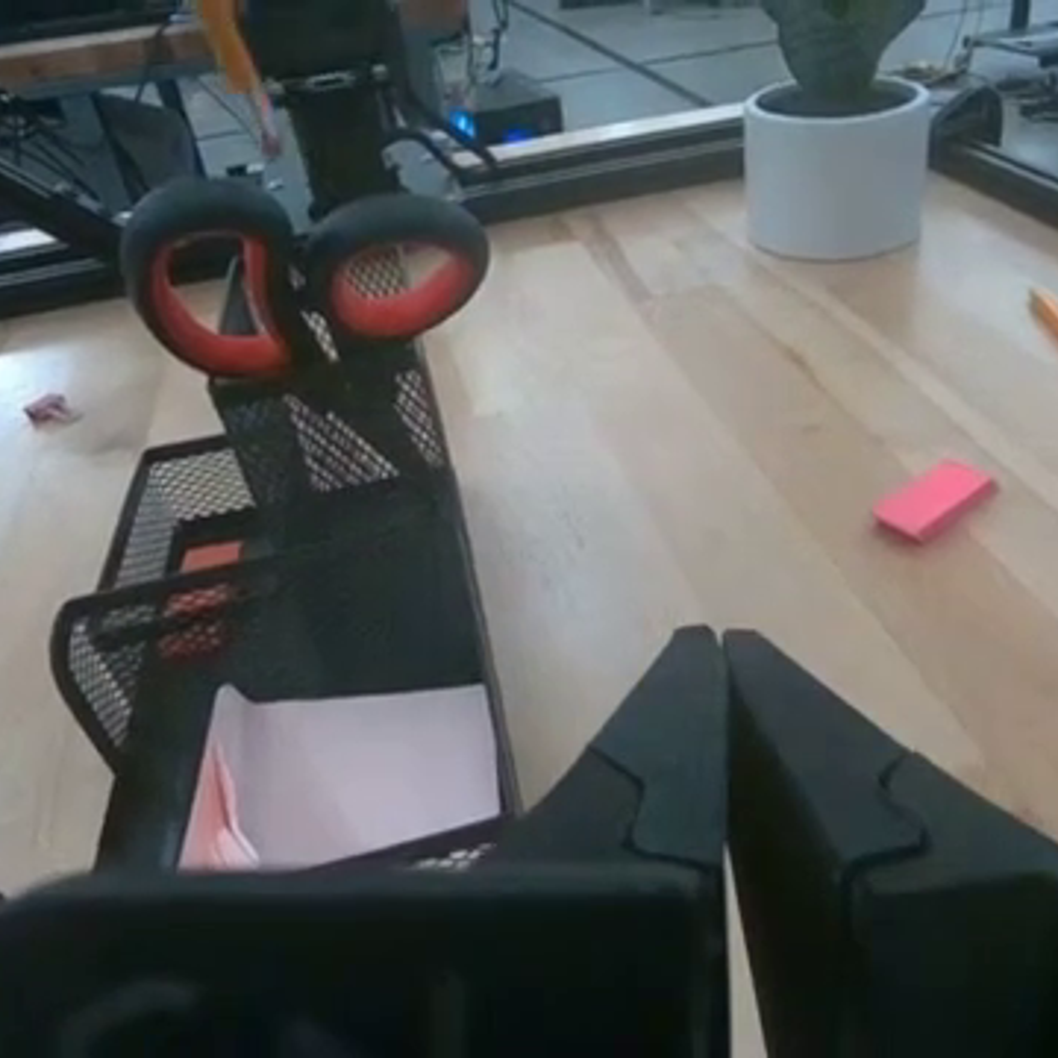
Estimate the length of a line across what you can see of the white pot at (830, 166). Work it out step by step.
Actual size ≈ 9.2 cm
Edge pixels: (747, 170), (924, 170)
Apparent size = 924 − 747 = 177 px
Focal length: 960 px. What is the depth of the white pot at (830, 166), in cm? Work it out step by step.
Distance from the camera = focal length × actual size ÷ apparent size = 960 × 9.2 ÷ 177 = 49.9 cm
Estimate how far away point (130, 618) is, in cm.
24.9
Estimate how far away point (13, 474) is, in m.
0.408
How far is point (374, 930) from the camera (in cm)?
3.5
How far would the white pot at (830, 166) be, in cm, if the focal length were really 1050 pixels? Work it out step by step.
Distance from the camera = focal length × actual size ÷ apparent size = 1050 × 9.2 ÷ 177 = 54.6 cm
